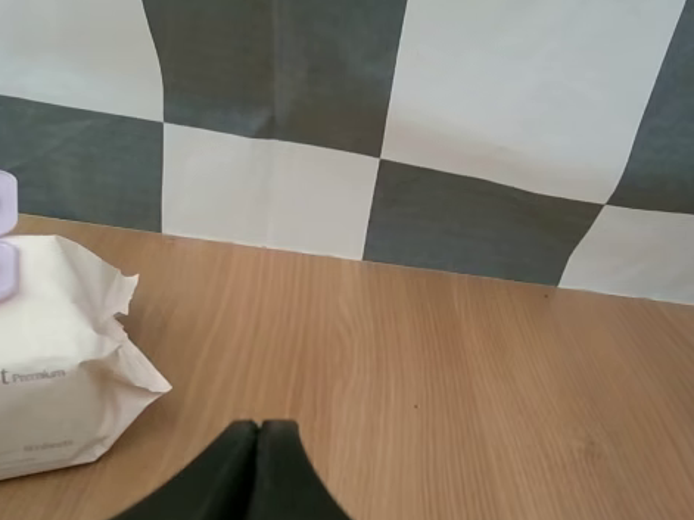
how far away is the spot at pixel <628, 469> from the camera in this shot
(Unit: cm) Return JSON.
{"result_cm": 30.8}
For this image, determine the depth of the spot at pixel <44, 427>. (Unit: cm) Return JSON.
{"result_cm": 22.3}
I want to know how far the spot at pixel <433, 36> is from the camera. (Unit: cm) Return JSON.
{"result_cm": 34.1}
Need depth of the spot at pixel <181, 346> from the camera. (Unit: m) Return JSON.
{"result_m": 0.339}
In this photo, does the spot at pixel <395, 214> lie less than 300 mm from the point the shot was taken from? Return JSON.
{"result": false}
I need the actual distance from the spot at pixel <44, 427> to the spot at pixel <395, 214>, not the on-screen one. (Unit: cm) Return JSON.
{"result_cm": 27.7}
